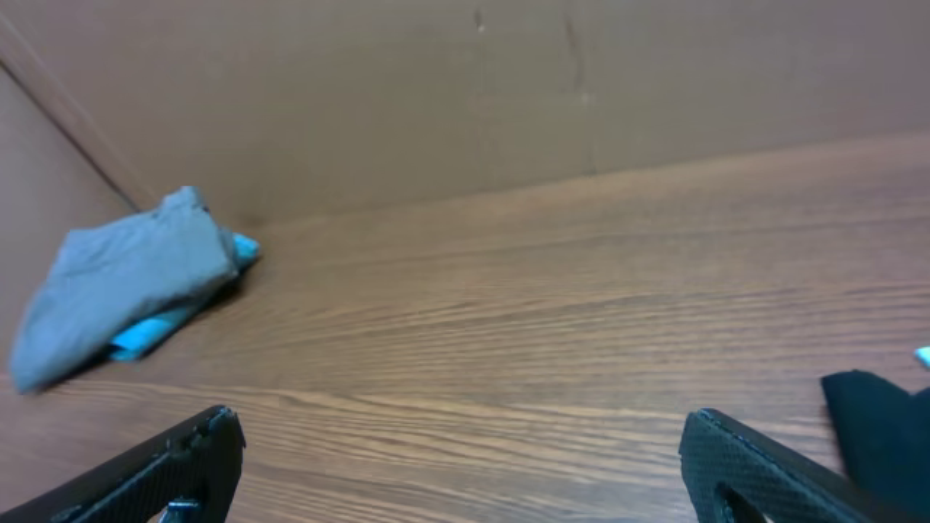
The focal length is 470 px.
### Give me the fingertip distance to the black fabric at pixel (879, 416).
A. 17.0 centimeters B. 26.2 centimeters
B. 26.2 centimeters

